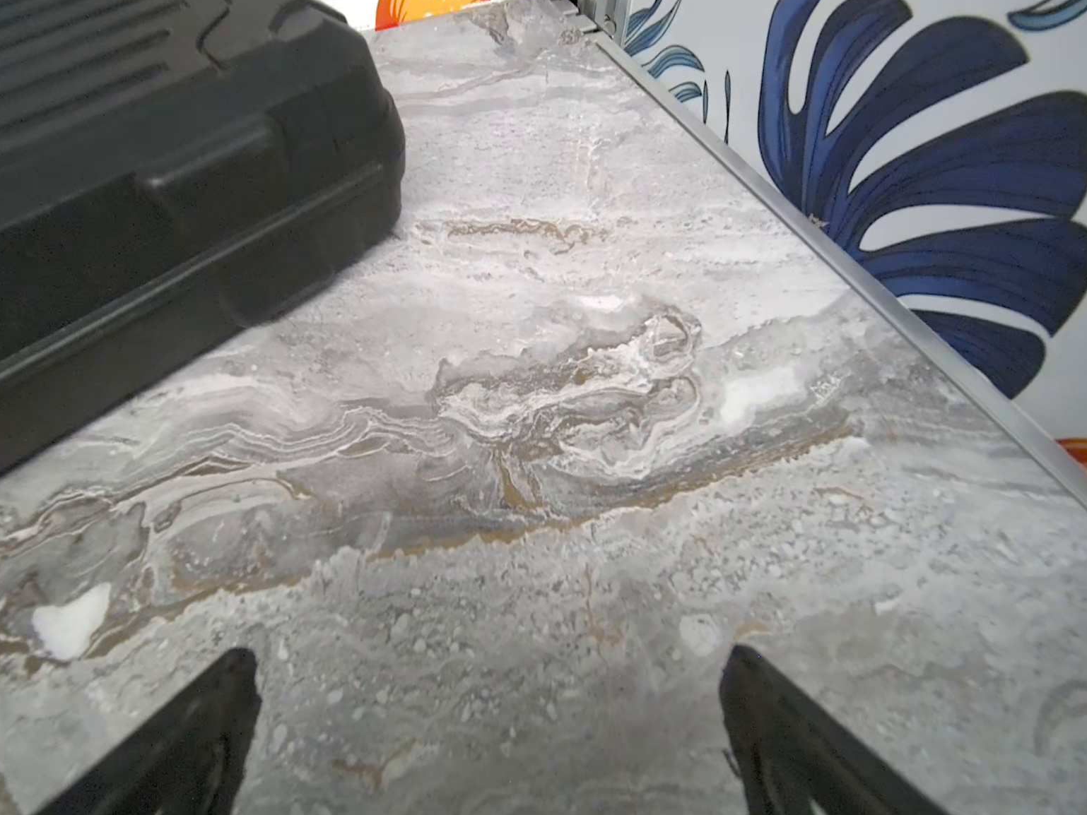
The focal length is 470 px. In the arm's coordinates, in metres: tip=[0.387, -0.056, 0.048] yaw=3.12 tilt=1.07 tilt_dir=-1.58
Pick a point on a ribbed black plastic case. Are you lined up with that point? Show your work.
Ribbed black plastic case: pixel (119, 166)
Spot straight below the gripper: (497, 695)
Offset right in the picture ~ -0.100 m
Offset up in the picture ~ 0.108 m
Picture right, in the arm's axes = (cos(yaw), sin(yaw)) = (cos(3.12), sin(3.12)) = (-1.000, 0.022)
Picture up, in the arm's axes = (-sin(yaw), cos(yaw)) = (-0.022, -1.000)
Move = offset right * picture right + offset up * picture up = -0.100 * (-1.000, 0.022) + 0.108 * (-0.022, -1.000) = (0.098, -0.110) m
Target = tip + move = (0.387, -0.056) + (0.098, -0.110) = (0.485, -0.166) m
Distance to move = sqrt(0.098**2 + (-0.110)**2) = 0.147 m
Lined up (within 0.02 m)? 0.147 >= 0.02, so no
